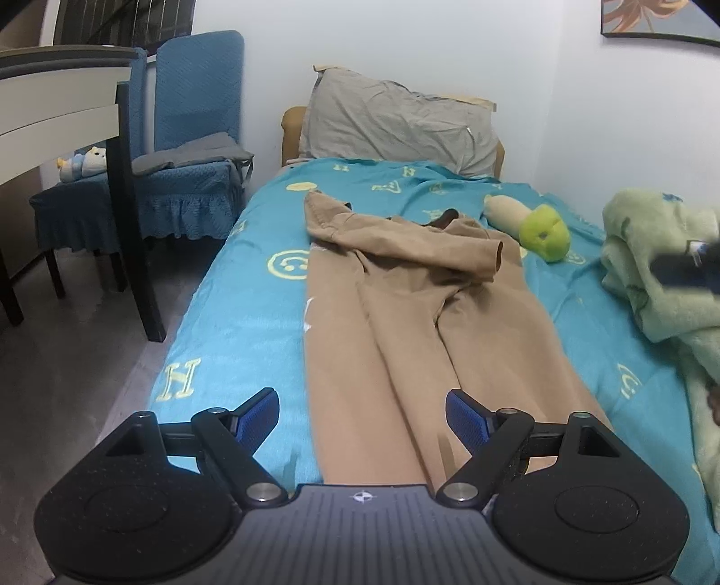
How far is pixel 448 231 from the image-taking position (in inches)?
17.76

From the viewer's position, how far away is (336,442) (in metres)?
0.206

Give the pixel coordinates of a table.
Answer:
[54,108]

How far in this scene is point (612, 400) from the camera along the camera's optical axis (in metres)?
0.258

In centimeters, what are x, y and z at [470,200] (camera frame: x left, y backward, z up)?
(-26.4, -76.3, 27.7)

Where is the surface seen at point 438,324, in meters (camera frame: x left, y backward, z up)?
(-0.075, -0.325, -0.012)

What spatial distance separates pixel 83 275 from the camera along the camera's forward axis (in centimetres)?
102.4

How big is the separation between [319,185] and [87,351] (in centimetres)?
81.1

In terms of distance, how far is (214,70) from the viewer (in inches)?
35.68

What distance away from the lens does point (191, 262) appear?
1.163 meters

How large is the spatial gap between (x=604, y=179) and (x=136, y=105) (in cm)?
176.7

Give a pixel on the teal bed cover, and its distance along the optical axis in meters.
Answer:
(234,315), 0.318 meters

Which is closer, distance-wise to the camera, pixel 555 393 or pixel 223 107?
pixel 555 393

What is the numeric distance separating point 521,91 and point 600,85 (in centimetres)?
35.7

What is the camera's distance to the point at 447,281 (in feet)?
1.186

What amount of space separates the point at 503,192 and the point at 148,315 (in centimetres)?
110.3

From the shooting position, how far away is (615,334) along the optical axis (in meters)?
0.399

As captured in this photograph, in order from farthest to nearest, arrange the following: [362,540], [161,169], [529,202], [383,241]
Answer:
[529,202] → [161,169] → [383,241] → [362,540]

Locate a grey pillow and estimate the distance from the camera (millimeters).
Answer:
(396, 122), 932 millimeters

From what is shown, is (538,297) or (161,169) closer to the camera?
(538,297)

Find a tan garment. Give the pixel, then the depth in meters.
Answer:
(405, 324), 0.318 meters

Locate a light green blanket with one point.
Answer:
(653, 270)
